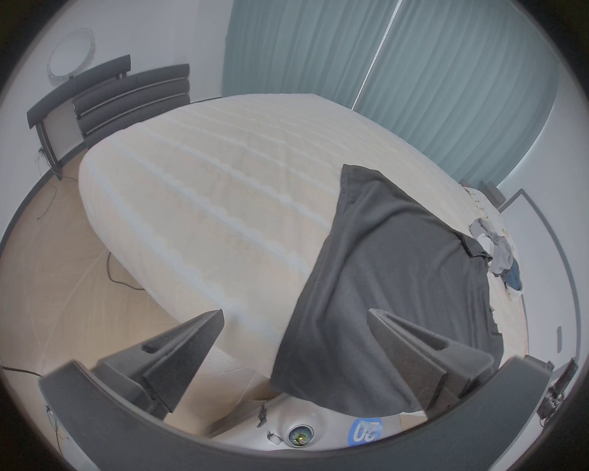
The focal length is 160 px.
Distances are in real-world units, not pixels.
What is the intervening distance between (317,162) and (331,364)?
1.098 feet

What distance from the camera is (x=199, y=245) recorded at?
0.156 m

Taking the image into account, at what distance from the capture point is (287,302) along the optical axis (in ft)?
0.495

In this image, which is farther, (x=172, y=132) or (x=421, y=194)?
(x=421, y=194)

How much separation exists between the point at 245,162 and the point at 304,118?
14.92 inches

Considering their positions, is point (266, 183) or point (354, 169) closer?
point (266, 183)

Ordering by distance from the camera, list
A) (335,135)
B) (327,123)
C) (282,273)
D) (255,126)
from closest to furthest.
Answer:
(282,273) < (255,126) < (335,135) < (327,123)

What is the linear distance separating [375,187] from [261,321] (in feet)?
1.018

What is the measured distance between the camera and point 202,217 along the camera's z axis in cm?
17.5

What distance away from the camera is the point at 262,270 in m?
0.162

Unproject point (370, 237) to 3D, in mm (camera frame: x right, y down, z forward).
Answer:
(112, 3, 221)

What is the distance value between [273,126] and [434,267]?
0.488 metres

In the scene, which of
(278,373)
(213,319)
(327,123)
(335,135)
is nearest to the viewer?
(213,319)

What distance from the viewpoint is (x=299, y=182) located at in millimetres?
257

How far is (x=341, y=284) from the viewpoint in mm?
171

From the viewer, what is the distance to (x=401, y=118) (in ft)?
3.408

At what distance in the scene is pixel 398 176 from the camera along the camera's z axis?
40.2cm

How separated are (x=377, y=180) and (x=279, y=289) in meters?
0.314

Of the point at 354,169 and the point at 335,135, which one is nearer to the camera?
the point at 354,169

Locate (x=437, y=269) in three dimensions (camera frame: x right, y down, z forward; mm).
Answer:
(269, 63, 231)

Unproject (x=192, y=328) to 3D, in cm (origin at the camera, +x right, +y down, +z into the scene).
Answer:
(-5.1, 4.7, 6.5)

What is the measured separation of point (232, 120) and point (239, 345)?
47.2 cm

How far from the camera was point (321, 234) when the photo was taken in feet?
0.685
